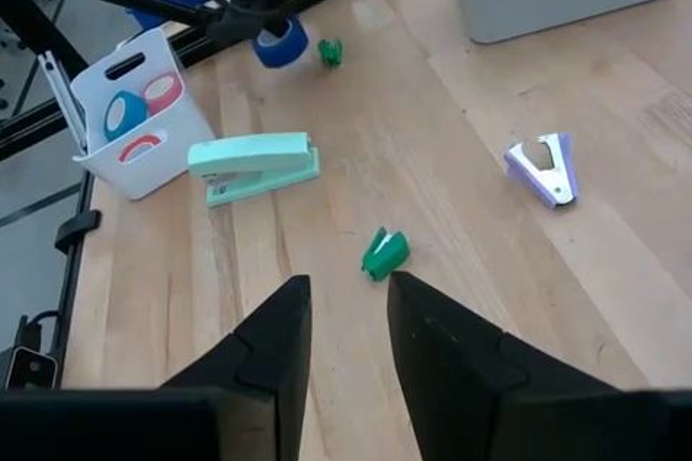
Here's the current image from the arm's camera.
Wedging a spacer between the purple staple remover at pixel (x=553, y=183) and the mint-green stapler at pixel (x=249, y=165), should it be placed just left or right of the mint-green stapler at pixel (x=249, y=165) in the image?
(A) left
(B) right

B

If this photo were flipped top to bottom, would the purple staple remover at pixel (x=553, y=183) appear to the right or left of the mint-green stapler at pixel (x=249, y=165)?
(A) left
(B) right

B

